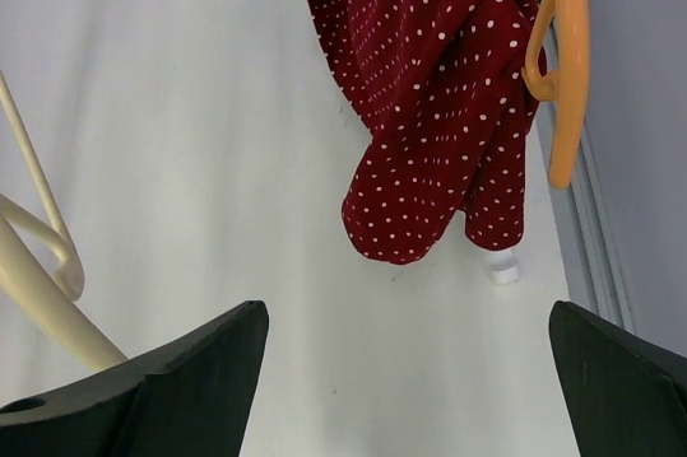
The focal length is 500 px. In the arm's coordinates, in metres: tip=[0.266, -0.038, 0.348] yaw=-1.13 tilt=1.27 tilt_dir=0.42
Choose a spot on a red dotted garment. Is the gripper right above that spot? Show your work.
Red dotted garment: pixel (423, 19)
Going straight down, the gripper lands at: (389, 413)
Offset right in the image ≈ 0.011 m
Offset up in the image ≈ 0.167 m
Image right, in the arm's axes = (cos(yaw), sin(yaw)) = (cos(-1.13), sin(-1.13)) = (0.427, -0.904)
Image up, in the arm's axes = (-sin(yaw), cos(yaw)) = (0.904, 0.427)
Move = offset right × image right + offset up × image up = 0.011 × (0.427, -0.904) + 0.167 × (0.904, 0.427) = (0.156, 0.061) m
New position = tip + move = (0.266, -0.038) + (0.156, 0.061) = (0.422, 0.023) m
Length of the move = √(0.156² + 0.061²) = 0.168 m
Lined up (within 0.02 m)? 0.168 ≥ 0.02, so no
